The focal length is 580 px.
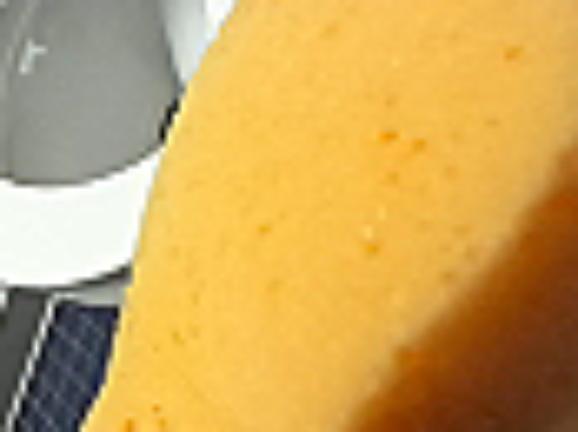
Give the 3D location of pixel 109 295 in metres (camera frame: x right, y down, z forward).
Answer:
(-0.133, 0.059, 0.416)

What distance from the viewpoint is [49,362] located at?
1.05 metres

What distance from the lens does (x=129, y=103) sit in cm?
63.4

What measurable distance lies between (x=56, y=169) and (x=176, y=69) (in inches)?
6.80

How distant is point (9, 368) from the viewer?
1.08 m

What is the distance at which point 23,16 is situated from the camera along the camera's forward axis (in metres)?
0.55

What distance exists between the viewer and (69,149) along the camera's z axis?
1.993 ft

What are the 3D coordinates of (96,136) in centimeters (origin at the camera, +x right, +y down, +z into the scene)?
(-21.3, -8.8, 62.2)

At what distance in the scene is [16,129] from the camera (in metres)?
0.57

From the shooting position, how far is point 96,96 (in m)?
0.62

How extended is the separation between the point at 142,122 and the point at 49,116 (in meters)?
0.10

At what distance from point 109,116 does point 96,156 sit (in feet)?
0.15

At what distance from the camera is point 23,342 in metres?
1.08

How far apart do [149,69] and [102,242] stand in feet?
1.06
